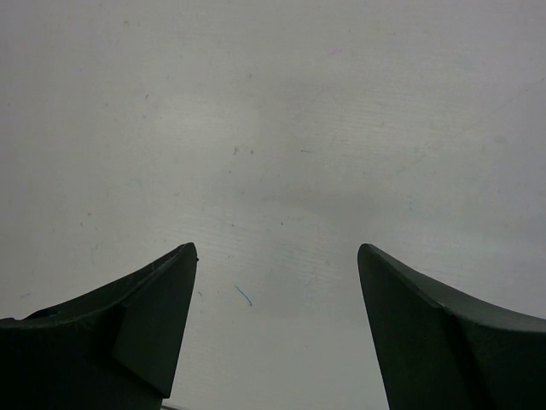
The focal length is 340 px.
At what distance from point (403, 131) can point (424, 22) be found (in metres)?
0.084

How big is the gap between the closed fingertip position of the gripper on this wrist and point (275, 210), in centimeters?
15.0

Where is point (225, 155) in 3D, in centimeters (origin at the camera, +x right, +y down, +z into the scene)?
(-4.9, -4.9, 30.2)

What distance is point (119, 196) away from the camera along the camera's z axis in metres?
0.330

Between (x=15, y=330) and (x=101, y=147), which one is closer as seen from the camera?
(x=15, y=330)

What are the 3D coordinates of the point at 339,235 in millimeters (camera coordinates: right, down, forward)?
(51, 21, 288)

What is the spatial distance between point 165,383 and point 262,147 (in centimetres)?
21.7

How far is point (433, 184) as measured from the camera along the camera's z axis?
268mm

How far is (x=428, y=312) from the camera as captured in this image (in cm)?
8.0

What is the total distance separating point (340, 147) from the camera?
280mm

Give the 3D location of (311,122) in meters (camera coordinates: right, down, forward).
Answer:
(0.027, -0.074, 0.282)

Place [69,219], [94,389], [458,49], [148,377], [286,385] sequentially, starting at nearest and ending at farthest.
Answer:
[94,389] < [148,377] < [458,49] < [286,385] < [69,219]

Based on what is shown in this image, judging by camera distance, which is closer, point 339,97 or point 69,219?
point 339,97

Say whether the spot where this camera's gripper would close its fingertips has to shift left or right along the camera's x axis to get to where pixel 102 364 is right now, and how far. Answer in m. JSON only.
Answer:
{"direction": "left", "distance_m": 0.037}

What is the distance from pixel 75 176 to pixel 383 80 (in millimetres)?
307

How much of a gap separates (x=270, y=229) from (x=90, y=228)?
7.45 inches

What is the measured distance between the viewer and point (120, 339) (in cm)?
7.9

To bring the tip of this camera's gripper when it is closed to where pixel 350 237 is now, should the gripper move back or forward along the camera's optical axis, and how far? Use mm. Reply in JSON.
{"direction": "forward", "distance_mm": 137}

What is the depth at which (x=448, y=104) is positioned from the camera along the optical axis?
0.259 meters

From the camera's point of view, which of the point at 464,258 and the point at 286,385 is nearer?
the point at 464,258

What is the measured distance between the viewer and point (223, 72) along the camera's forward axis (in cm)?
29.3

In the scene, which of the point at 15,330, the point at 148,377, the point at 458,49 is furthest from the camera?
the point at 458,49

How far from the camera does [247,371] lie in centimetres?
32.2

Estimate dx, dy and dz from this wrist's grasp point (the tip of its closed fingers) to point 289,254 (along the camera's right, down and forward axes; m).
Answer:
(0.010, 0.021, 0.151)

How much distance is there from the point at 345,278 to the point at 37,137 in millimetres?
339

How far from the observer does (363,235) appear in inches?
11.19

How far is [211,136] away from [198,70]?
5.9 cm
